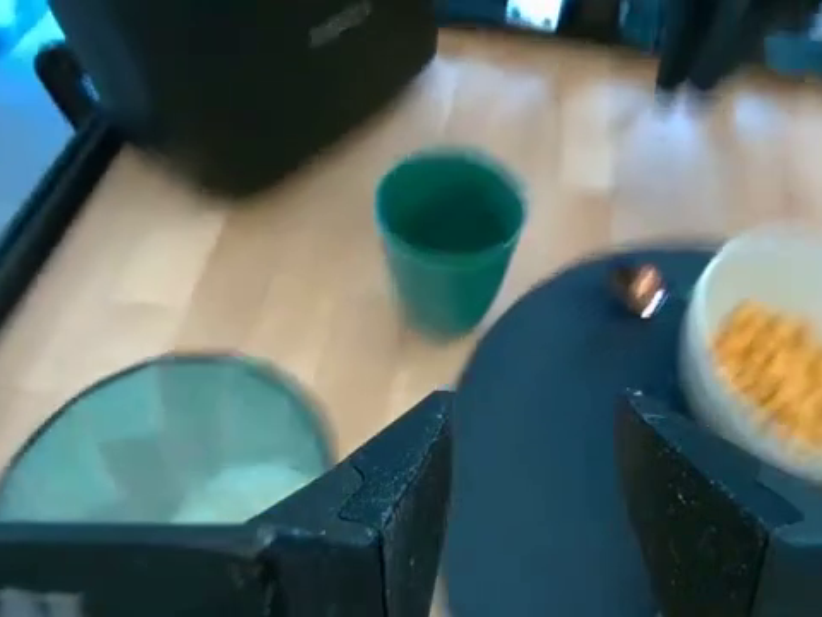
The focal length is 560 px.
What's the actual width across the cup at (451, 204)? (Unit: millimetres)
Answer: Around 75 millimeters
depth of the cup at (451, 204)
(Unit: millimetres)
Answer: Around 330 millimeters
